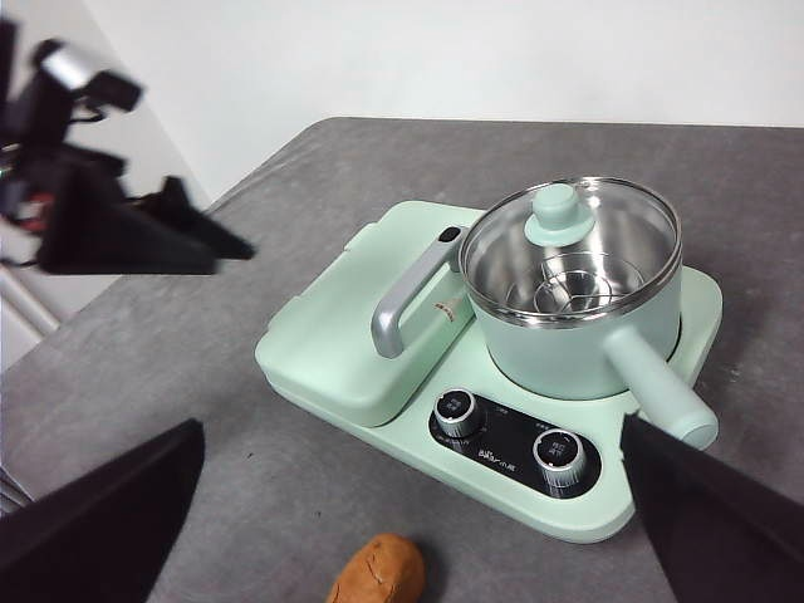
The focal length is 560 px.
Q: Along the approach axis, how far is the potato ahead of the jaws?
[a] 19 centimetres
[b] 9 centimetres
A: a
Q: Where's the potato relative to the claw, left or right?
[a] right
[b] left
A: b
